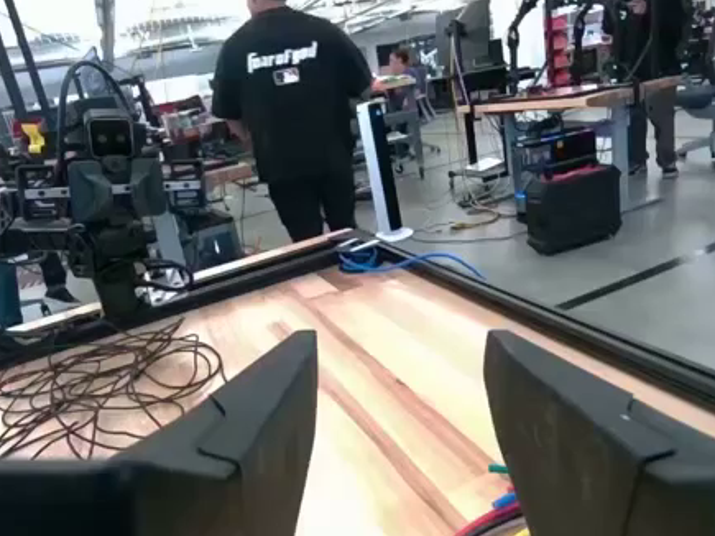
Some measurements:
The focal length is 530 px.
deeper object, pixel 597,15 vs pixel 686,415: Pixel 597,15
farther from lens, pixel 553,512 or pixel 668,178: Pixel 668,178
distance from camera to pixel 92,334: 69.9cm
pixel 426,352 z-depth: 50.4cm
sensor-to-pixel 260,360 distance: 8.5cm
